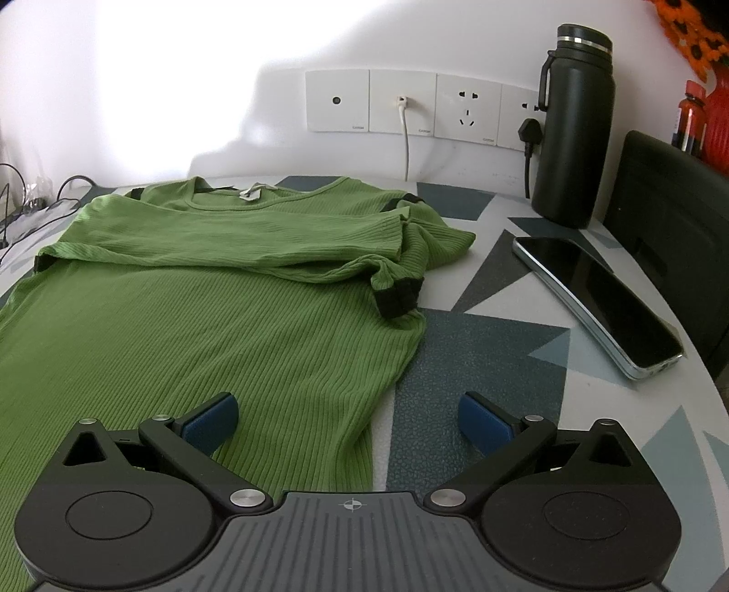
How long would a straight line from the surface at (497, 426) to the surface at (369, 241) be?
Roughly 15.1 cm.
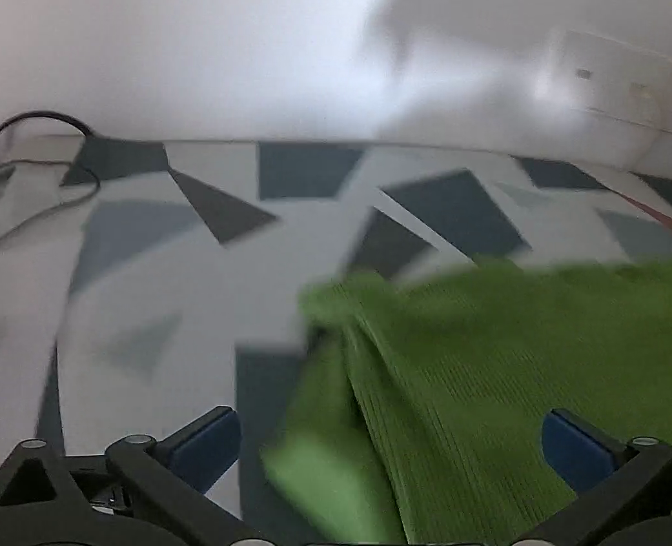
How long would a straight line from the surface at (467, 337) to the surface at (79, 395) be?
Roughly 20.9 cm.
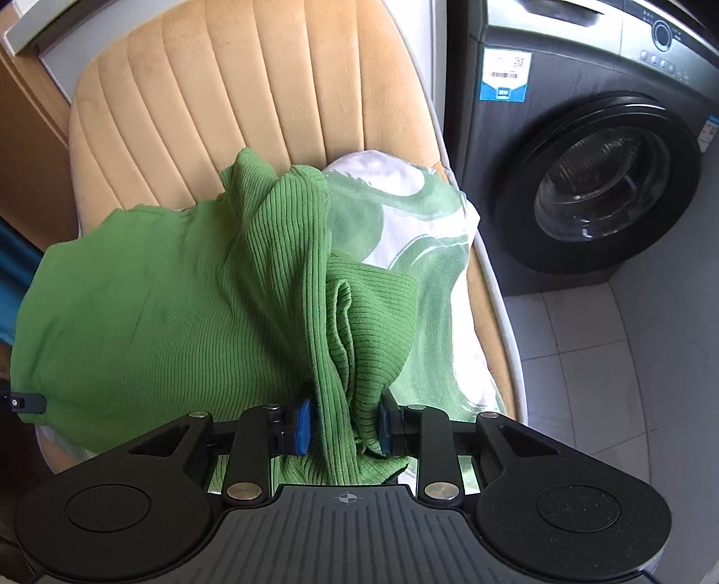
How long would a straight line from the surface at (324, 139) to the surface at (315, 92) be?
Roughly 5.5 cm.
